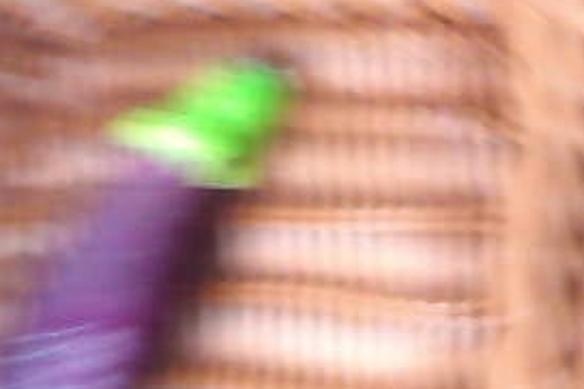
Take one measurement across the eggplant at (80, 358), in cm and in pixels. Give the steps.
Physical size: about 3.1 cm
Endpoints: (17, 325), (135, 387)
Apparent size = sqrt((135 - 17)^2 + (387 - 325)^2) = 133 px
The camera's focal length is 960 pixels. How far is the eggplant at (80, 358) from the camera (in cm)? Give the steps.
Depth = focal length * physical size / apparent size = 960 * 3.1 / 133 = 22.4 cm
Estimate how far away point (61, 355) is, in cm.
21.1
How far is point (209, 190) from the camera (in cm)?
21.2
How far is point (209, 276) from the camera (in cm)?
25.0
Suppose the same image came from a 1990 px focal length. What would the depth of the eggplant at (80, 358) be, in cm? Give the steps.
Depth = focal length * physical size / apparent size = 1990 * 3.1 / 133 = 46.4 cm
